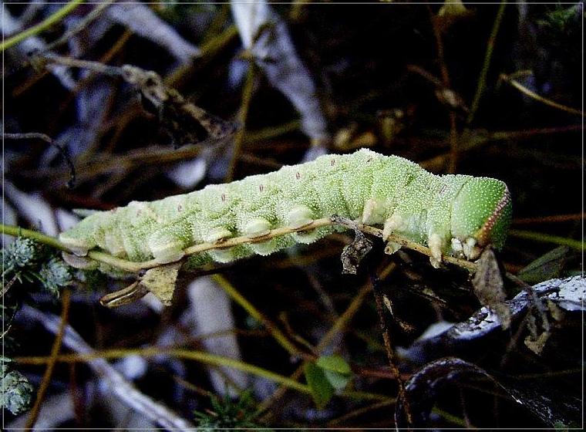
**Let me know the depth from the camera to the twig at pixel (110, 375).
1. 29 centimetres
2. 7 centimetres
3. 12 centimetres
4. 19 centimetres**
3

